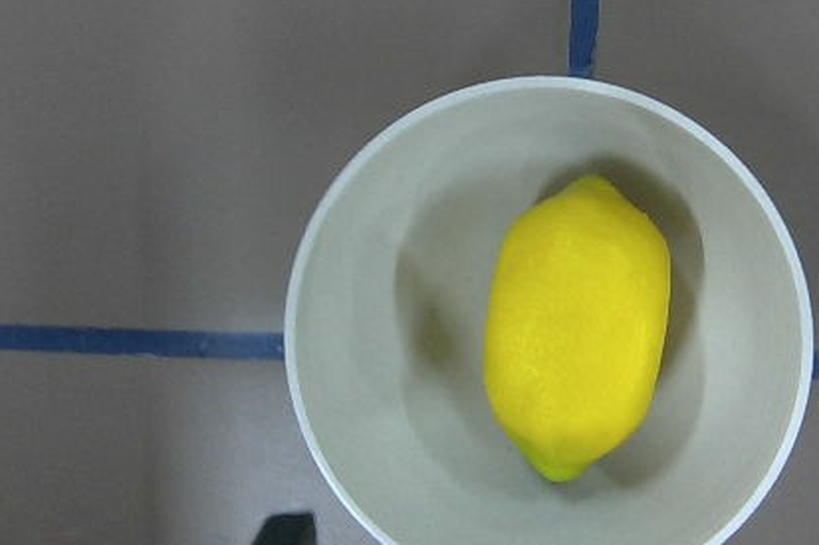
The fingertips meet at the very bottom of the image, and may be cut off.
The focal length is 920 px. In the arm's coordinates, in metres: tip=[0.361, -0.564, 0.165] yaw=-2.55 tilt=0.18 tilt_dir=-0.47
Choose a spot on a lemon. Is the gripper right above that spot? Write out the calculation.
Lemon: pixel (580, 304)
Spot straight below the gripper: (600, 406)
Error right in the image: about -0.006 m
Error up in the image: about 0.031 m
Image right, in the arm's axes = (cos(yaw), sin(yaw)) = (cos(-2.55), sin(-2.55)) = (-0.830, -0.558)
Image up, in the arm's axes = (-sin(yaw), cos(yaw)) = (0.558, -0.830)
Move = error right * image right + error up * image up = -0.006 * (-0.830, -0.558) + 0.031 * (0.558, -0.830) = (0.022, -0.022) m
Goal = tip + move = (0.361, -0.564) + (0.022, -0.022) = (0.383, -0.586) m
Distance to move = sqrt(0.022^2 + (-0.022)^2) = 0.031 m
Lined up (within 0.02 m)? 0.031 >= 0.02, so no
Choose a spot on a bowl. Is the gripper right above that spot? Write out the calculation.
Bowl: pixel (403, 238)
Spot straight below the gripper: (600, 406)
Error right in the image: about -0.065 m
Error up in the image: about 0.051 m
Image right, in the arm's axes = (cos(yaw), sin(yaw)) = (cos(-2.55), sin(-2.55)) = (-0.830, -0.558)
Image up, in the arm's axes = (-sin(yaw), cos(yaw)) = (0.558, -0.830)
Move = error right * image right + error up * image up = -0.065 * (-0.830, -0.558) + 0.051 * (0.558, -0.830) = (0.082, -0.006) m
Goal = tip + move = (0.361, -0.564) + (0.082, -0.006) = (0.443, -0.570) m
Distance to move = sqrt(0.082^2 + (-0.006)^2) = 0.082 m
Lined up (within 0.02 m)? 0.082 >= 0.02, so no
